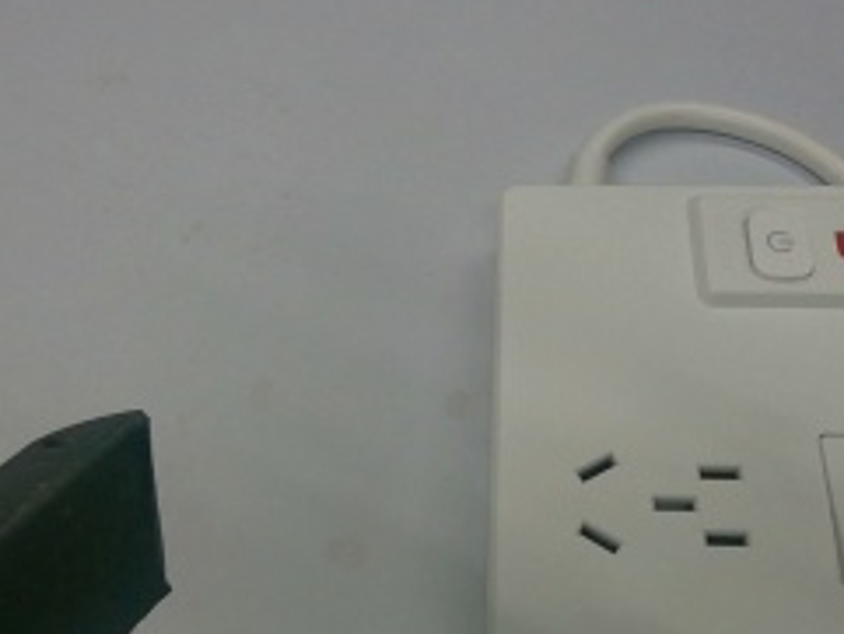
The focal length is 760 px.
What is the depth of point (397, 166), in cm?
21.5
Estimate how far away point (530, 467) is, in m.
0.148
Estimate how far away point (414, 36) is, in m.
0.238
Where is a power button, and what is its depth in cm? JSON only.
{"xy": [782, 260], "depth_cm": 16.3}
